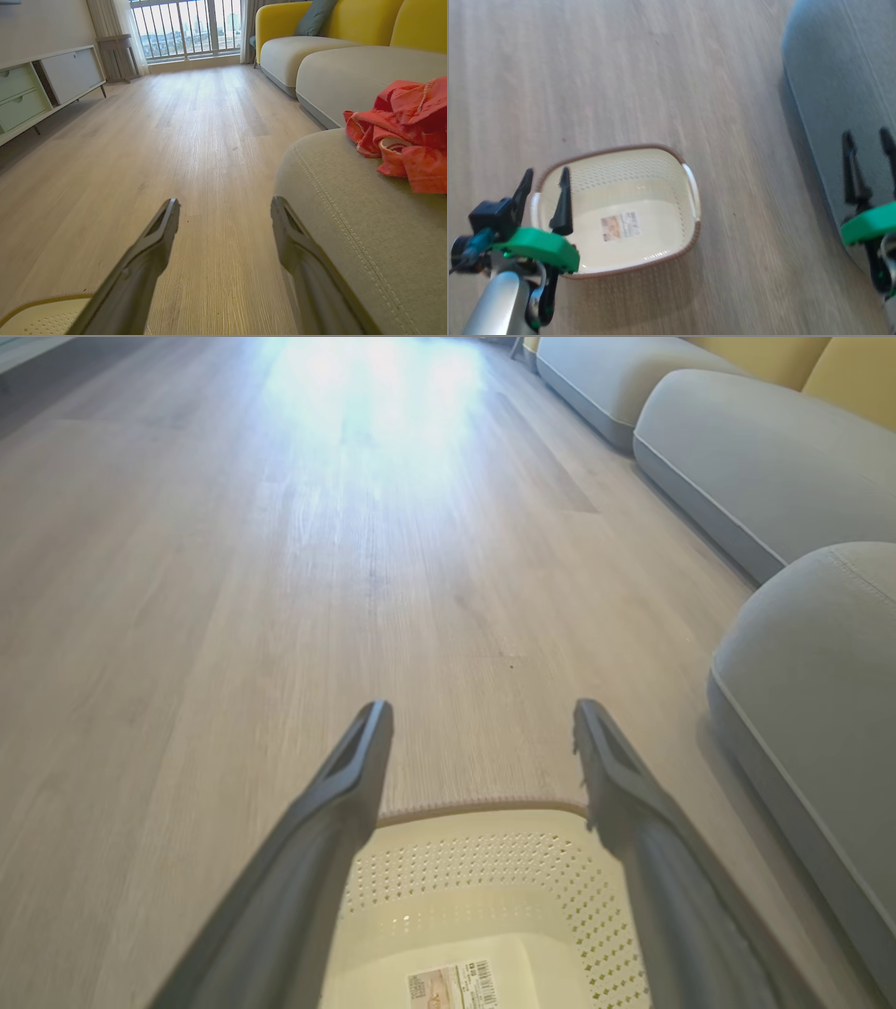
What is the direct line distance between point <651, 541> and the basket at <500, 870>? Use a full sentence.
The distance separating point <651, 541> and the basket at <500, 870> is roughly 101.7cm.
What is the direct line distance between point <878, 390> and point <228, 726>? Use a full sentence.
The distance separating point <878, 390> and point <228, 726> is roughly 196.5cm.
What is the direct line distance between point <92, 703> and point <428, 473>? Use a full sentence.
The distance separating point <92, 703> and point <428, 473> is roughly 97.7cm.
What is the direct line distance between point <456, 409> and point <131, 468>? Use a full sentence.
The distance separating point <456, 409> and point <131, 468> is roughly 114.1cm.
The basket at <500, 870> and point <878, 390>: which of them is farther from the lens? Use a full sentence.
For the basket at <500, 870> versus point <878, 390>, the deeper object is point <878, 390>.
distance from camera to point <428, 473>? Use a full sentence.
As far as I can tell, point <428, 473> is 128.5cm from the camera.
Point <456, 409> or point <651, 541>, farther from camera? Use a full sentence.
From the camera's viewpoint, the farther of point <456, 409> and point <651, 541> is point <456, 409>.
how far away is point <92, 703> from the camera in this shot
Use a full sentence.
The range from the camera to point <92, 703> is 63.8cm.
